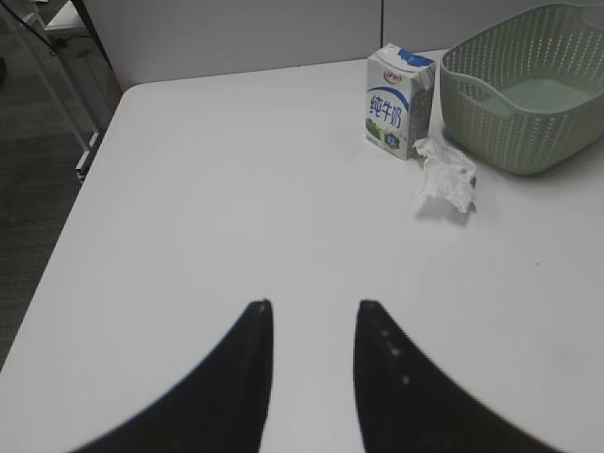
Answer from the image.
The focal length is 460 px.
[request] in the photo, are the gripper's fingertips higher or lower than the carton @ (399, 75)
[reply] lower
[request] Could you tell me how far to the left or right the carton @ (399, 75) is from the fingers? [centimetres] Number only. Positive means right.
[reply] +9
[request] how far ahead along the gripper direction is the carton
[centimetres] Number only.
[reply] 39
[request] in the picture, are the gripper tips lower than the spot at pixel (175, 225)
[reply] yes
